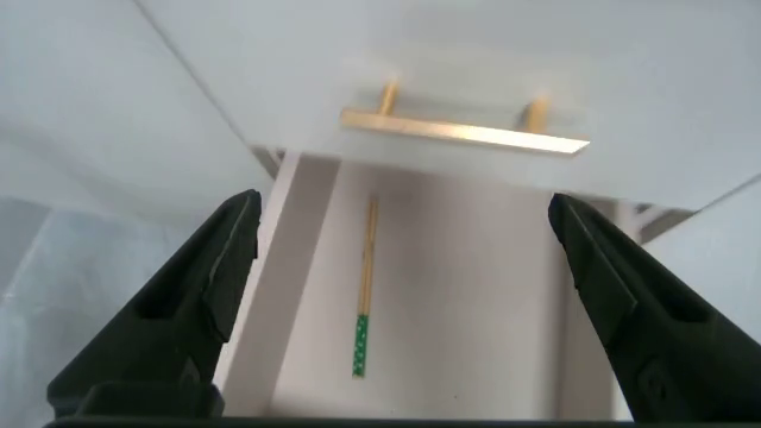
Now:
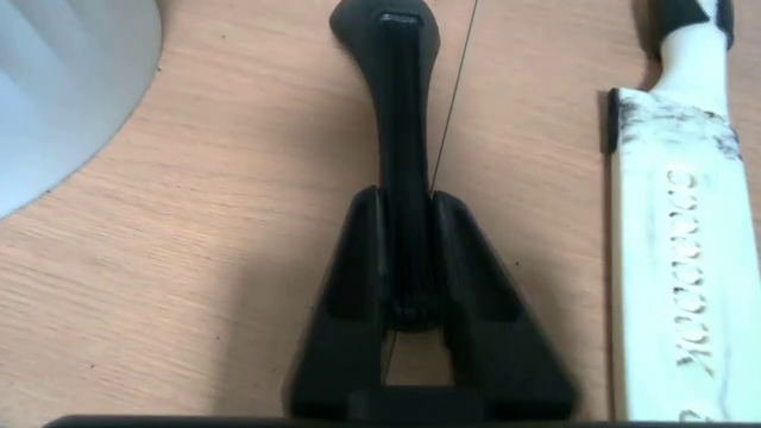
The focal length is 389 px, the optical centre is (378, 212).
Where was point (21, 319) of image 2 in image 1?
out of view
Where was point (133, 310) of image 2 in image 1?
out of view
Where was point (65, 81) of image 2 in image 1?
out of view
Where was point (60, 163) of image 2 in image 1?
out of view
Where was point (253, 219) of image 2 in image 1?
out of view
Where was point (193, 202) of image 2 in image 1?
out of view
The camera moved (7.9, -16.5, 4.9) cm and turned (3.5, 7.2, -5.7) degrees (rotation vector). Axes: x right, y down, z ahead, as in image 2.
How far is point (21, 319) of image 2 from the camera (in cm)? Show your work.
In image 1: out of view, so can't triangulate
Depth by eye ≈ 12.4 cm
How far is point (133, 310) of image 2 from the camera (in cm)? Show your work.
In image 1: out of view, so can't triangulate
Depth by eye ≈ 12.8 cm
